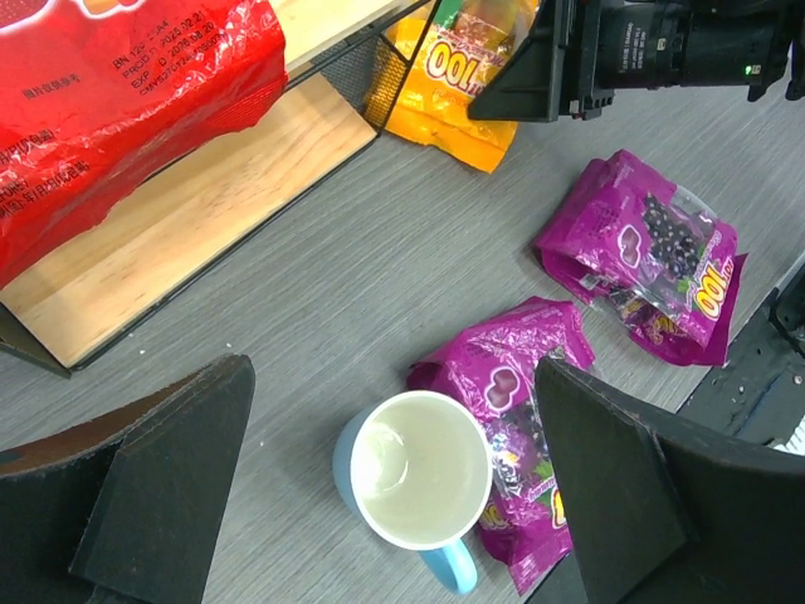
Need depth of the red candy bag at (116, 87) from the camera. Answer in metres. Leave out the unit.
0.144
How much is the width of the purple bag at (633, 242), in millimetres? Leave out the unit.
128
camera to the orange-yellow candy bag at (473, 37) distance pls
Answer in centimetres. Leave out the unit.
40.0
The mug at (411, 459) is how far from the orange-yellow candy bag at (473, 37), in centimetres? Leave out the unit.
33.5
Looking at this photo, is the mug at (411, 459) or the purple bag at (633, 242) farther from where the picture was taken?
purple bag
